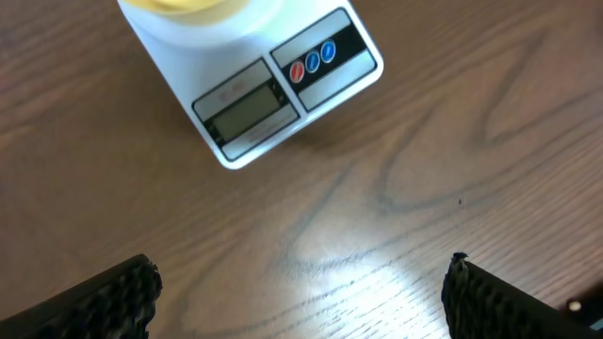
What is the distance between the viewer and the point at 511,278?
254 millimetres

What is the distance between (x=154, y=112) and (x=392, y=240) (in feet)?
0.748

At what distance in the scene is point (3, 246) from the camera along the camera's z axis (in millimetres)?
262

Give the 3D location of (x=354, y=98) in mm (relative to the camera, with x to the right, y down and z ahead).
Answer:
(42, -60, 256)

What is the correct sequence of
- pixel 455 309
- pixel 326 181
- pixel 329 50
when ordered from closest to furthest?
pixel 455 309, pixel 329 50, pixel 326 181

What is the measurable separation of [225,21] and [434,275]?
25.6 cm

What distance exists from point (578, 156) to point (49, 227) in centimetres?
45.2

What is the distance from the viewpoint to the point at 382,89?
0.838 ft

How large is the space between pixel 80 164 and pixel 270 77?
0.181 m

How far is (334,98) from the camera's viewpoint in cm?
24.1

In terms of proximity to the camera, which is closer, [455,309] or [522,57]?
[455,309]

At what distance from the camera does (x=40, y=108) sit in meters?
0.261

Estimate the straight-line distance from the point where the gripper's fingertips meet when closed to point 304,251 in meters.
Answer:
0.166

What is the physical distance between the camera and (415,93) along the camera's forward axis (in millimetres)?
255

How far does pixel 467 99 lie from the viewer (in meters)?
0.254

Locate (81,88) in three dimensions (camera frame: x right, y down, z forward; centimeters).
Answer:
(-19.1, -7.0, 26.0)

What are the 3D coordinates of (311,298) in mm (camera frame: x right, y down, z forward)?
(6, 109, 257)

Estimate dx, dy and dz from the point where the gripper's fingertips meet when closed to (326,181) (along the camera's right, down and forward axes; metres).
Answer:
(0.020, -0.024, 0.161)

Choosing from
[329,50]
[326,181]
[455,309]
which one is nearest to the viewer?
[455,309]

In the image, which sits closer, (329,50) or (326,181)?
(329,50)

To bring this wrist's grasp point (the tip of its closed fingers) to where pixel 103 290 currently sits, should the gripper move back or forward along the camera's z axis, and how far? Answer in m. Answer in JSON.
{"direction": "back", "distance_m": 0.022}

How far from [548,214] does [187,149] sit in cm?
30.8

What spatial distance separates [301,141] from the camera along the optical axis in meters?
0.257

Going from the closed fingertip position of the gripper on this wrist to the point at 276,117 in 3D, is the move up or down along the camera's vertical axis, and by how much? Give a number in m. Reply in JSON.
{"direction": "up", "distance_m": 0.075}

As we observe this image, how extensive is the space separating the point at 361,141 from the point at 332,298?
134 mm

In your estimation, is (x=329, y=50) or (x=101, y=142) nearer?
(x=329, y=50)

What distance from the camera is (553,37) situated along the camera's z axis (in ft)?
0.829
